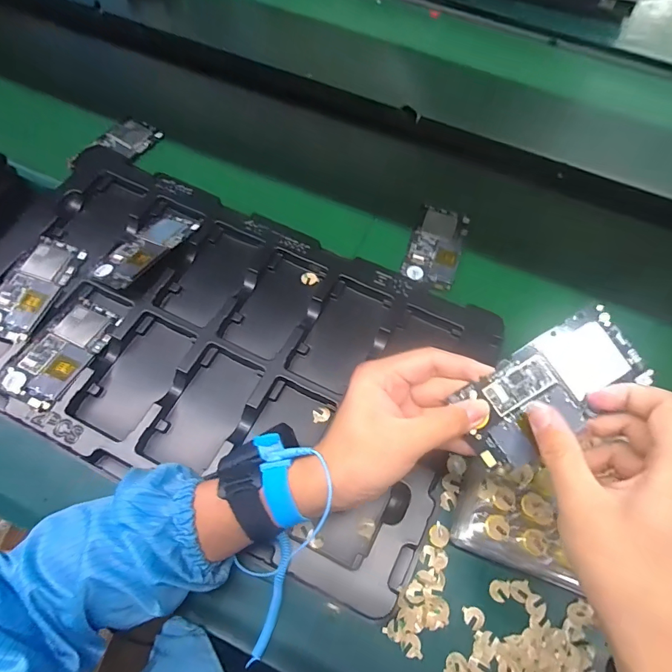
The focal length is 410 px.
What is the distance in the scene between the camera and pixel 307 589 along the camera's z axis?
1.100 feet

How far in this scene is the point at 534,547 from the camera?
312 mm

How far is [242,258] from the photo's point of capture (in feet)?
1.613

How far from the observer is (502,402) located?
0.935ft

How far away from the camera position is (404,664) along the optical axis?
311mm

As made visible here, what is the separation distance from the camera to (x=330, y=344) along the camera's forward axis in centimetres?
45.6

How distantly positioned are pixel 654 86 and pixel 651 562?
2.848 feet

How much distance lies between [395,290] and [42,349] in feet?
1.242

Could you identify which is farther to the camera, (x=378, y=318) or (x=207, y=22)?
(x=207, y=22)

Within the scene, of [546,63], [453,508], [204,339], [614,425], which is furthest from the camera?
[546,63]

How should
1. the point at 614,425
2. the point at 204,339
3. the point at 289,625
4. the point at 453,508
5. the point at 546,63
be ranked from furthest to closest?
the point at 546,63 > the point at 204,339 > the point at 453,508 > the point at 289,625 > the point at 614,425

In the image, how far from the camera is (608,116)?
799 mm

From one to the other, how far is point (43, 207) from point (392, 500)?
52.1 centimetres

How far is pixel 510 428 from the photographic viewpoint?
0.281 m

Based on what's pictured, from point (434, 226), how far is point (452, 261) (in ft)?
0.197

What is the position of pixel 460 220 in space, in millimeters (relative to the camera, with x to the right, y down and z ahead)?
(162, -145, 555)

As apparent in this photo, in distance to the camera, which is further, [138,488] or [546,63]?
[546,63]

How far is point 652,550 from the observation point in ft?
0.654

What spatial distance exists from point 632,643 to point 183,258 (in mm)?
503

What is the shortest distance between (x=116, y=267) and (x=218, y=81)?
493 millimetres

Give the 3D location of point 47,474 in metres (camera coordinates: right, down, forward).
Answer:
(-0.283, 0.138, 0.385)

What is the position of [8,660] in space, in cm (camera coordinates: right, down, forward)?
(-19.8, 19.7, 22.3)

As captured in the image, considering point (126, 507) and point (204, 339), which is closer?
point (126, 507)
